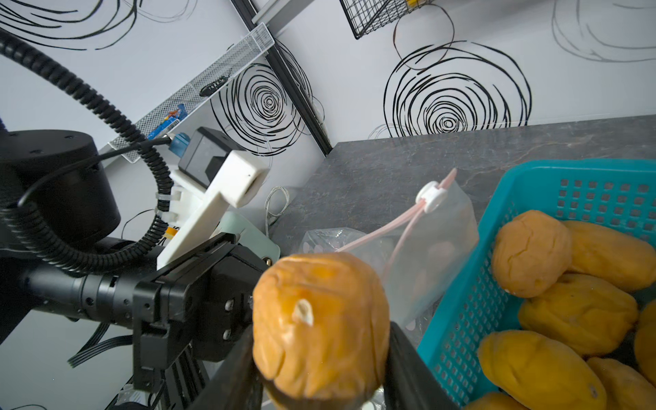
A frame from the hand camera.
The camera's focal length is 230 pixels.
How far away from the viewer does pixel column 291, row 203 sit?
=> 73.1 centimetres.
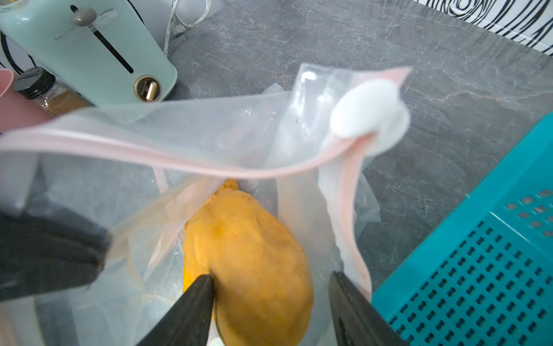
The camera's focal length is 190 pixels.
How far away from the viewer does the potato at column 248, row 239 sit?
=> 9.2 centimetres.
